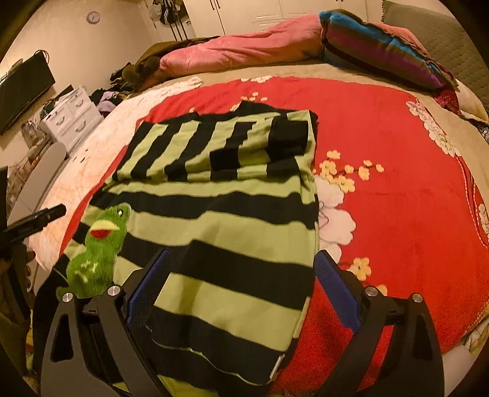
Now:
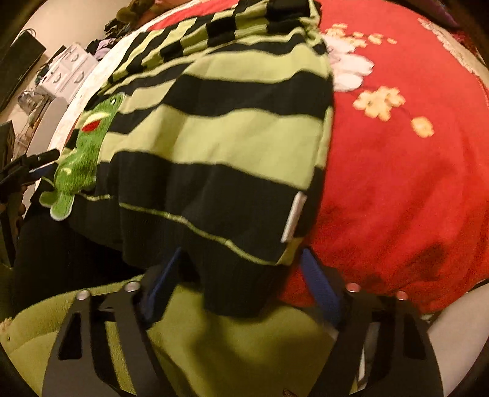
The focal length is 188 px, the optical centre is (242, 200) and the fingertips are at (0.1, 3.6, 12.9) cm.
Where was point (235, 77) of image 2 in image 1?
[239, 250]
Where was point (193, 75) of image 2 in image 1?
[204, 242]
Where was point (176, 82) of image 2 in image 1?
[190, 248]
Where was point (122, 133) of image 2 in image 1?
[137, 265]
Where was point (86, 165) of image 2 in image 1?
[101, 278]
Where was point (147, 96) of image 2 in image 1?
[157, 228]
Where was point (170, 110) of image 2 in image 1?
[188, 279]
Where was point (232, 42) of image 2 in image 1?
[234, 187]
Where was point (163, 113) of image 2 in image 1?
[182, 283]
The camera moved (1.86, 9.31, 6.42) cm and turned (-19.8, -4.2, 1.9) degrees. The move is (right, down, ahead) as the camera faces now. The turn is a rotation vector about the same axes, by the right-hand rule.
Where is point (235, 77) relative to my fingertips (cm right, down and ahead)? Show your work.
In image 1: (239, 250)
Lens distortion: too large to triangulate
Estimated depth ≈ 14.0 cm
Right of the camera ≈ -0.7 cm
Down from the camera ≈ -10.9 cm
Offset = (right, down, depth) − fingertips = (-0.7, -10.9, 14.0) − (0.1, 3.6, 12.9) = (-0.8, -14.5, 1.1) cm
Is that point where the fingertips would close? no
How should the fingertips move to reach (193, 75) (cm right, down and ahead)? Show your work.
In image 1: (204, 242)
Lens distortion: too large to triangulate
Estimated depth ≈ 14.3 cm
Right of the camera ≈ -4.6 cm
Down from the camera ≈ -11.7 cm
Offset = (right, down, depth) − fingertips = (-4.6, -11.7, 14.3) − (0.1, 3.6, 12.9) = (-4.7, -15.3, 1.4) cm
Is that point where the fingertips would close? no
